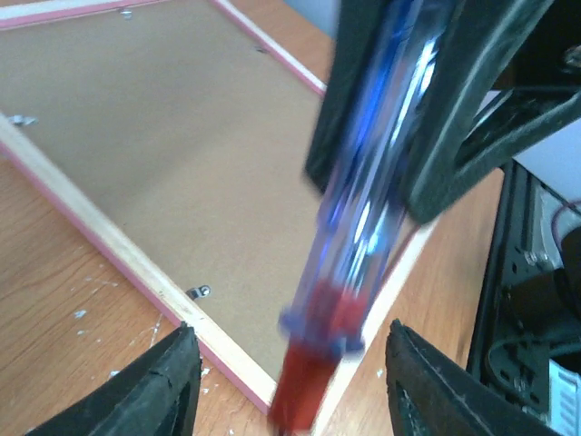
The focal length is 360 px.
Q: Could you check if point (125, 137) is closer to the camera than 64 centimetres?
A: Yes
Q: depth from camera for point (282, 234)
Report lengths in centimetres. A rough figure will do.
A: About 33 centimetres
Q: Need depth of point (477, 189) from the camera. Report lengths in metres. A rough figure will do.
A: About 0.51 metres
